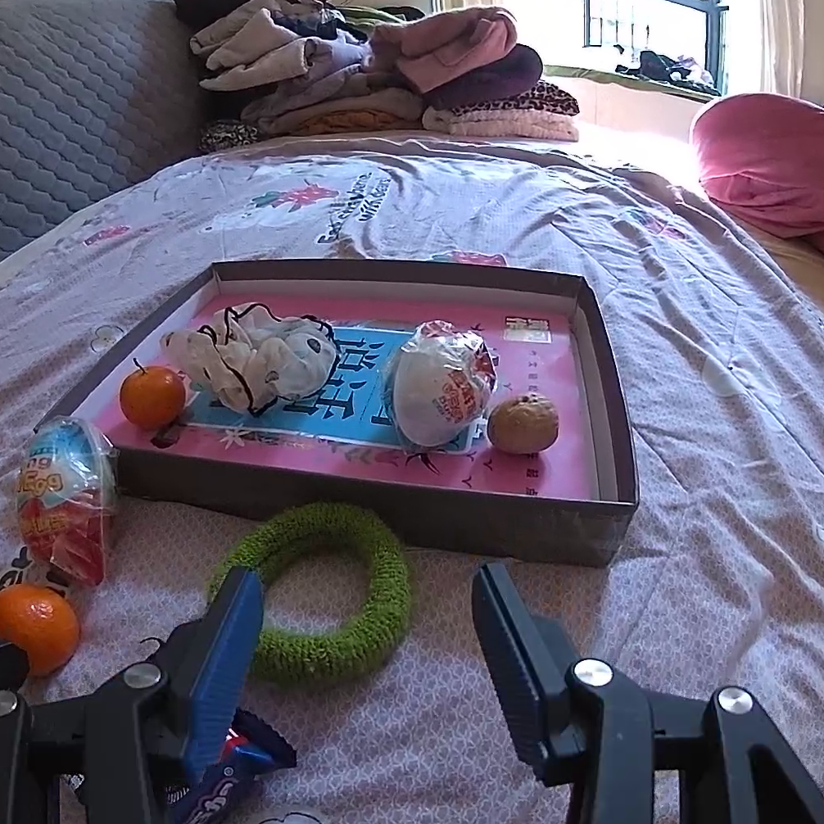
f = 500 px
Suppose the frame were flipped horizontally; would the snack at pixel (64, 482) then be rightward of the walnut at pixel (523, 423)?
Yes.
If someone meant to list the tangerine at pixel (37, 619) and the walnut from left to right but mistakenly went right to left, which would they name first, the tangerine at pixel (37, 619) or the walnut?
The walnut.
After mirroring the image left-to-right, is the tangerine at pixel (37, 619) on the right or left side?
Right.
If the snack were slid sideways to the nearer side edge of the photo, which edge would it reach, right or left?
Left.
